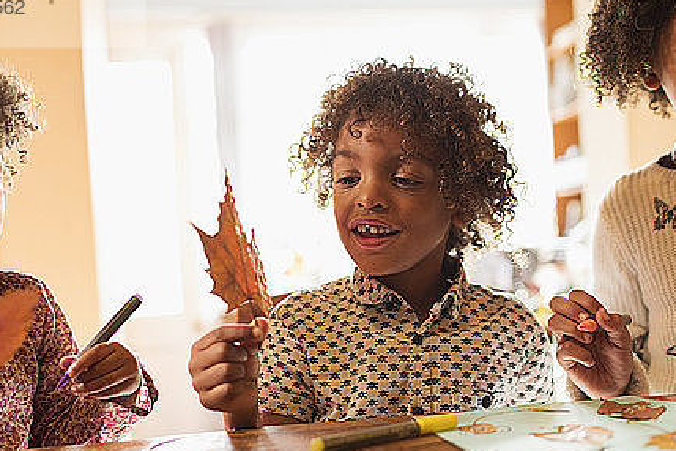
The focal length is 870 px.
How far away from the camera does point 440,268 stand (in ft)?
4.15

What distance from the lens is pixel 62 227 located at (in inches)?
125

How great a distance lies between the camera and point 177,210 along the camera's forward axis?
4.57 meters

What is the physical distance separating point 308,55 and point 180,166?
1.12 metres

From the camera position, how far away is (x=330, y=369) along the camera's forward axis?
115 centimetres

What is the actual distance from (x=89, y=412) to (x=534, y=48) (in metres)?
4.67

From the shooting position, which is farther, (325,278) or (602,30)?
(325,278)

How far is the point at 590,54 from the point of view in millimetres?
1400

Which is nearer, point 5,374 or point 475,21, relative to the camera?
point 5,374

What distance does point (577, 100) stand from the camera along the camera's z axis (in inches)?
145

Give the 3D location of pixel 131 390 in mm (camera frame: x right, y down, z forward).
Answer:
(-247, 198, 1057)

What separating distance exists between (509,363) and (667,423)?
0.45 m

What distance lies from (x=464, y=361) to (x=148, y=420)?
10.8 ft

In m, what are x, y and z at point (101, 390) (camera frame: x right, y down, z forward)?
(-0.26, 0.18, 0.99)

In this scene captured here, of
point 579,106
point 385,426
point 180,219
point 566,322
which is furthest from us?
point 180,219

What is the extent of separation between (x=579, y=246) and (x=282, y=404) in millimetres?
2394

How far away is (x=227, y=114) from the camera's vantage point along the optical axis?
5.11 m

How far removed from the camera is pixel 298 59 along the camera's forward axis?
5.19 m

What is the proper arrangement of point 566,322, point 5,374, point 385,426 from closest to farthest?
1. point 385,426
2. point 566,322
3. point 5,374

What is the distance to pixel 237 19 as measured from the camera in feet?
16.8

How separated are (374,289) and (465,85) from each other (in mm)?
396

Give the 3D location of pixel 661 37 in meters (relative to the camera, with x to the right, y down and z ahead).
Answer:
(0.46, -0.27, 1.22)
